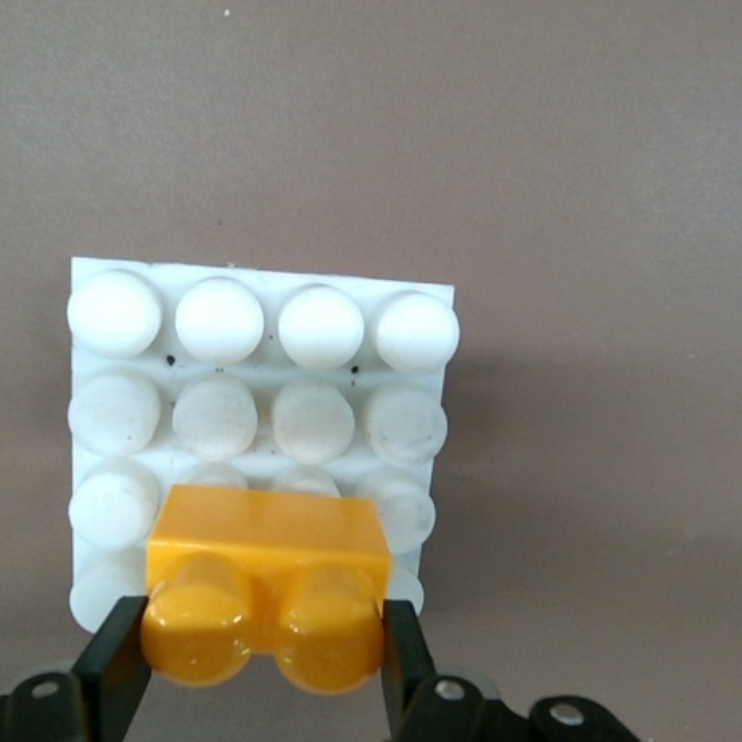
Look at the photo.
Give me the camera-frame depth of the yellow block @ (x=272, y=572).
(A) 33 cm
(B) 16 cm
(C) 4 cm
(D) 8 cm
(B) 16 cm
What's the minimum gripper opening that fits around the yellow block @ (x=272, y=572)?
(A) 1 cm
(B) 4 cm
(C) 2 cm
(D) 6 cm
(D) 6 cm
